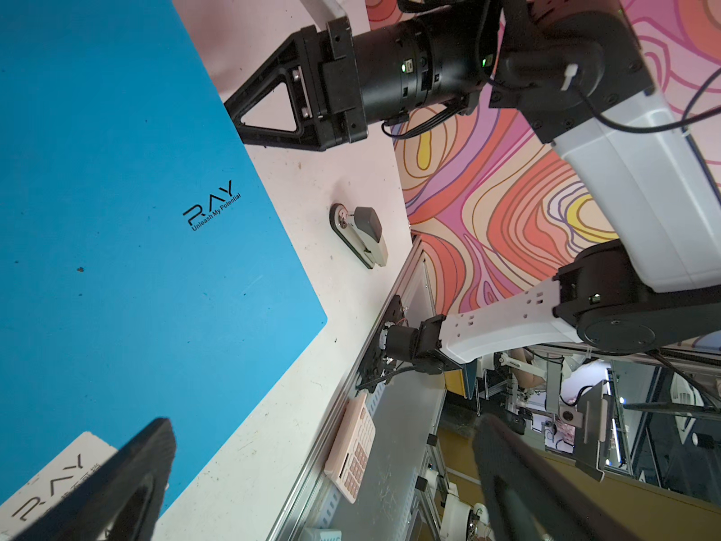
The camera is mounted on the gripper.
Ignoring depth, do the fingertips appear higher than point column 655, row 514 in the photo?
yep
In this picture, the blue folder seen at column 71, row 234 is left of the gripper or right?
left
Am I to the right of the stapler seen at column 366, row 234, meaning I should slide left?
nope
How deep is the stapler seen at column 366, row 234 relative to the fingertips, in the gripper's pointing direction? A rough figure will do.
38 cm
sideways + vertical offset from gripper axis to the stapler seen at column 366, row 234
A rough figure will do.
8 cm to the right and 8 cm down
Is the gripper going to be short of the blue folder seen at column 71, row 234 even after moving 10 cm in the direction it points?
nope
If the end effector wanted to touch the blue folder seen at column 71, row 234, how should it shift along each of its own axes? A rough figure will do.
11 cm to the left, 4 cm up and 7 cm forward
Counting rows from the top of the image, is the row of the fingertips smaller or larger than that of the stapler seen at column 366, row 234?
larger
